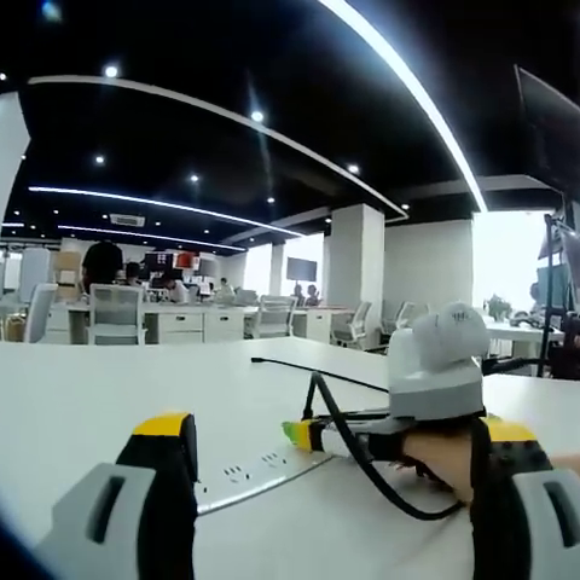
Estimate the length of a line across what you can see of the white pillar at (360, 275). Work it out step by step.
True size ≈ 98.8 cm
Edge pixels: (329, 274), (382, 276)
Size in pixels = √((382 − 329)² + (276 − 274)²) = 53 px
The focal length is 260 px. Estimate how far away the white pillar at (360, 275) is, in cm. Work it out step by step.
Distance = focal length × true size ÷ size in pixels = 260 × 98.8 ÷ 53 = 484.7 cm
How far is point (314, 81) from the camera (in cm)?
186.9
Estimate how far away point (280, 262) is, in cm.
636.7
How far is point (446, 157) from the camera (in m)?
3.062
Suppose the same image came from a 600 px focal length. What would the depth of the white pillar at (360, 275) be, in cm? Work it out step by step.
Distance = focal length × true size ÷ size in pixels = 600 × 98.8 ÷ 53 = 1118.5 cm
